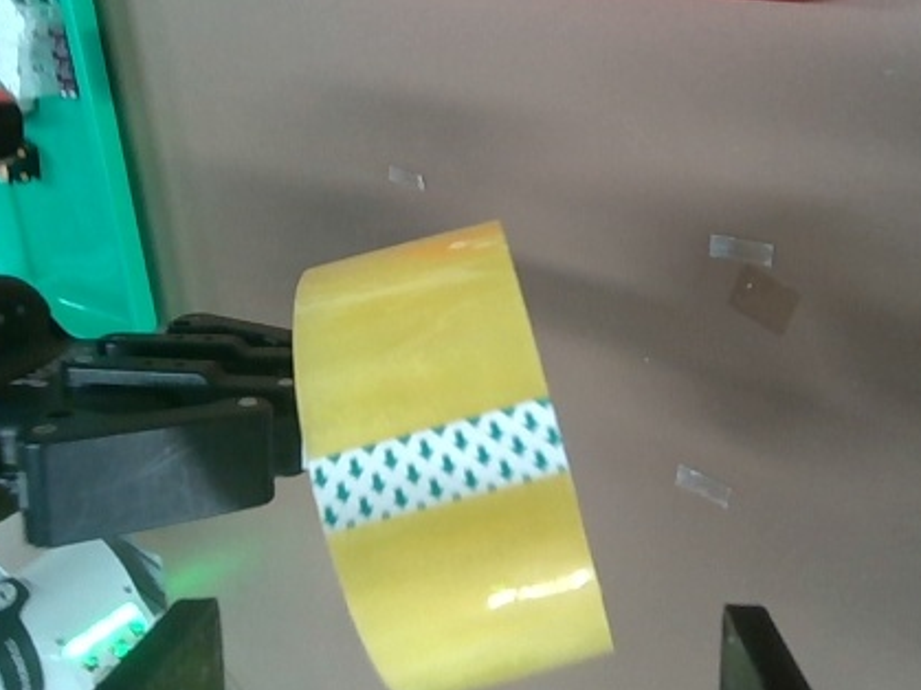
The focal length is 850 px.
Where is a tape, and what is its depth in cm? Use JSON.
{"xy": [431, 431], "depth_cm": 19.4}
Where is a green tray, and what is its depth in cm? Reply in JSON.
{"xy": [64, 234], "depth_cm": 77.1}
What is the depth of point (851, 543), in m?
0.41
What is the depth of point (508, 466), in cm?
19.3
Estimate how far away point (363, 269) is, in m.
0.23
